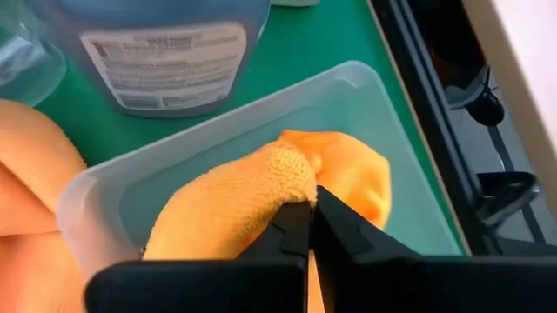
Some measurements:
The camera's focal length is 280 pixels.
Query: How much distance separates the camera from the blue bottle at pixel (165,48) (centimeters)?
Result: I'd say 10.7 cm.
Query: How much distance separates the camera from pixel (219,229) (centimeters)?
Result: I'd say 8.7 cm.
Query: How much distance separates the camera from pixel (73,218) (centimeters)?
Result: I'd say 12.6 cm.
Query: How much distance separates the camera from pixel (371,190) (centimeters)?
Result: I'd say 12.1 cm.
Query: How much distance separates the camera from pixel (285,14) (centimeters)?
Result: I'd say 24.6 cm.
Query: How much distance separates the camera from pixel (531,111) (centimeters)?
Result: I'd say 29.5 cm.
